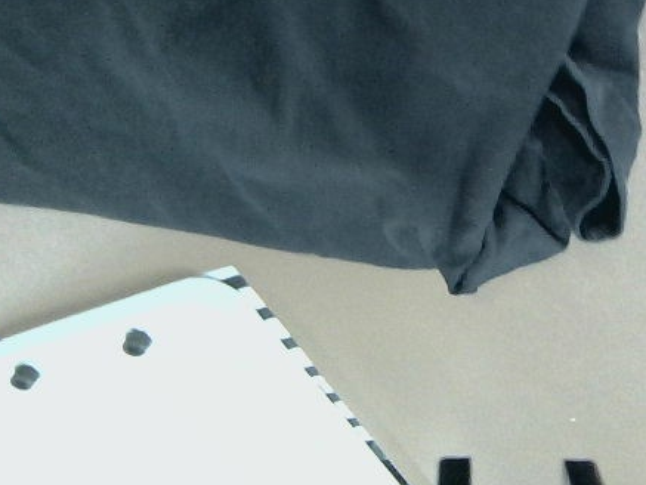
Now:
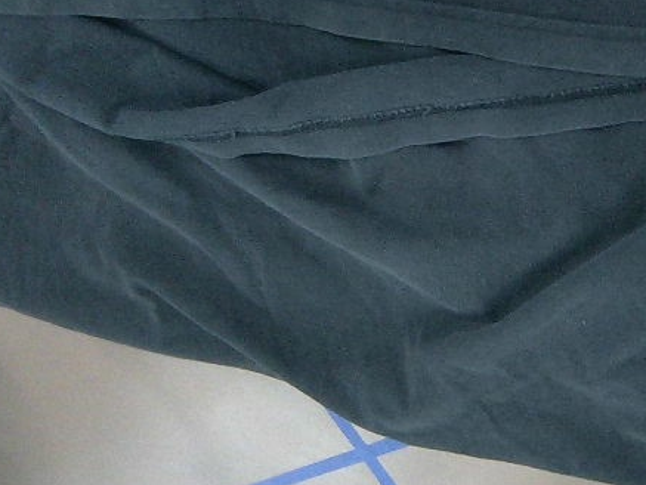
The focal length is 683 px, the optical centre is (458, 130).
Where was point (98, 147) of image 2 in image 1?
out of view
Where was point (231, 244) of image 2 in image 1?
out of view
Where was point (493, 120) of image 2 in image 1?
out of view
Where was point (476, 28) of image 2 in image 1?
out of view
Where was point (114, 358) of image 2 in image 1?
out of view
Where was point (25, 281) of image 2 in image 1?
out of view
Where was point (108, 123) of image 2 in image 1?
out of view
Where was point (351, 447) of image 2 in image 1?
out of view
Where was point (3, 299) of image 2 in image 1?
out of view
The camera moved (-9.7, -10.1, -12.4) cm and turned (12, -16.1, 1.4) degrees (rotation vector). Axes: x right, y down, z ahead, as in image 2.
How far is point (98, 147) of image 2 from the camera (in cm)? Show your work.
Same point in image 1: out of view, so can't triangulate
Depth ~ 39.6 cm
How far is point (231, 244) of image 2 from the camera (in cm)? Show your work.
Same point in image 1: out of view, so can't triangulate
Depth ~ 38.9 cm
